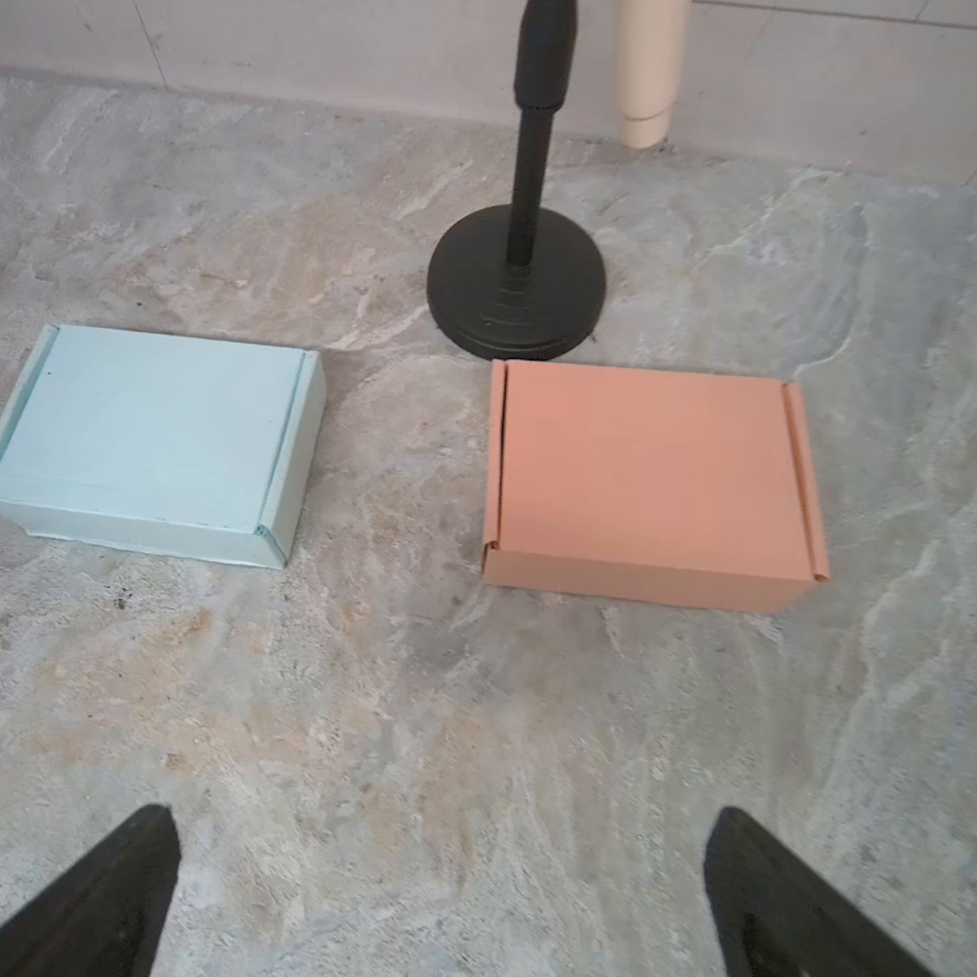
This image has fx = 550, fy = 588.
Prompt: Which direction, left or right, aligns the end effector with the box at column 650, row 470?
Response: right

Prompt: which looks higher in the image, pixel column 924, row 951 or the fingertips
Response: the fingertips

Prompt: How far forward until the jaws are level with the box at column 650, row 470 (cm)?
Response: around 18.5 centimeters

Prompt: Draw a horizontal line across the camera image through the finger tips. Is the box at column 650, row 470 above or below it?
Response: above

